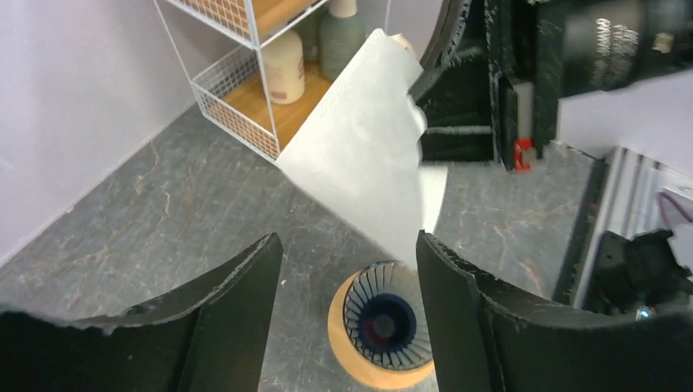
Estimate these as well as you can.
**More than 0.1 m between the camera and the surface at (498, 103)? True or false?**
true

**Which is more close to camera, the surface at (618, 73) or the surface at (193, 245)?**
Pretty sure it's the surface at (618, 73).

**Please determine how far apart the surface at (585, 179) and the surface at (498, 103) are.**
Somewhere around 0.592 m.

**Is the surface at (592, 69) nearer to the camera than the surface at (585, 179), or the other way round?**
The surface at (592, 69) is nearer the lens.

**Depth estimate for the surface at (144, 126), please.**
The camera is 0.601 m from the surface at (144, 126).

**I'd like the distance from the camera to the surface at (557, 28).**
It's 0.136 m away.

